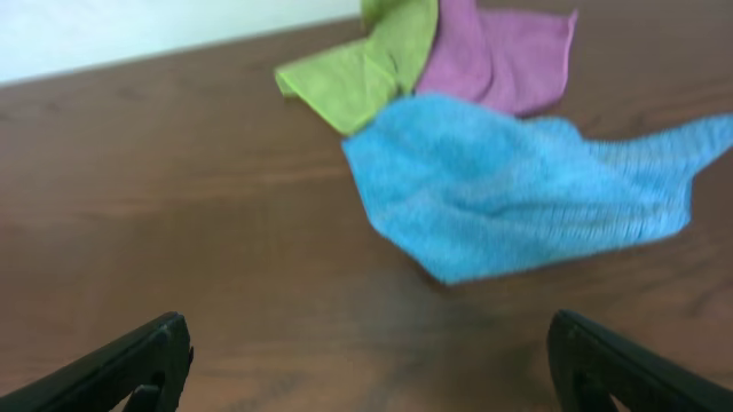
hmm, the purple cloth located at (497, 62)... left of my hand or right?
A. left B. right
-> B. right
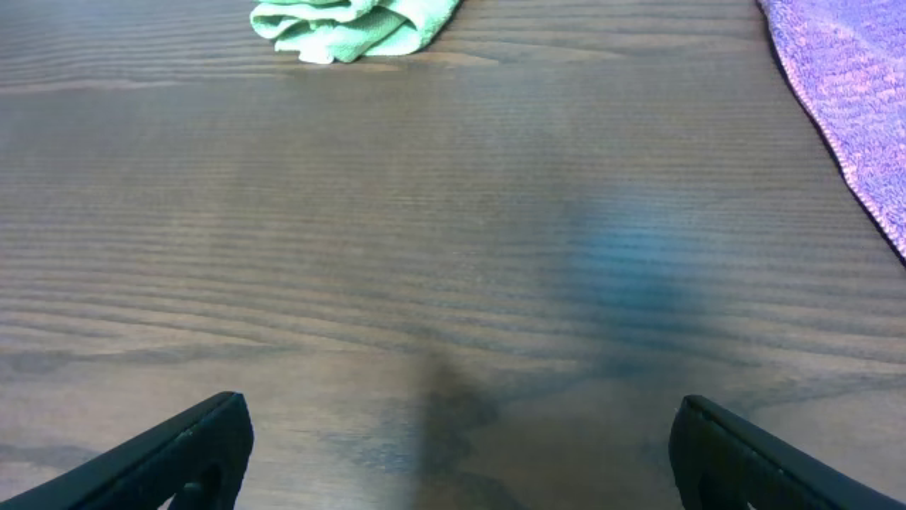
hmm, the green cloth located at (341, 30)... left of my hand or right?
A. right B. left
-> B. left
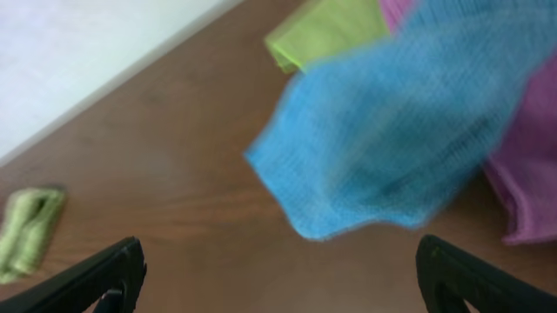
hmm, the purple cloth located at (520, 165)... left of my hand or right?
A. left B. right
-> B. right
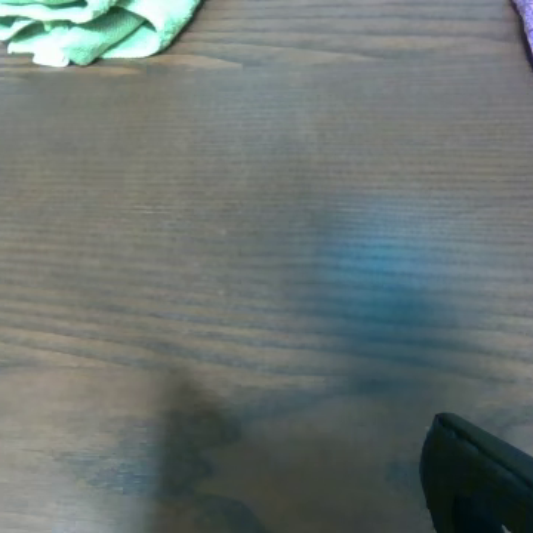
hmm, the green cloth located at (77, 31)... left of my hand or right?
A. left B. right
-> A. left
